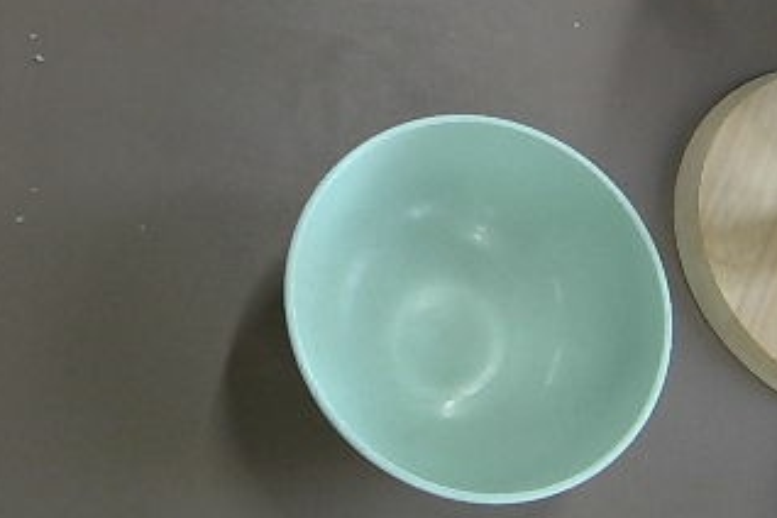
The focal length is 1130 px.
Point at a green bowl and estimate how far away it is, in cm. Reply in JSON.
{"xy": [480, 306], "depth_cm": 42.9}
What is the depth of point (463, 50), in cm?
47.7
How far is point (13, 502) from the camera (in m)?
0.398
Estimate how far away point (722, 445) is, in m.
0.435
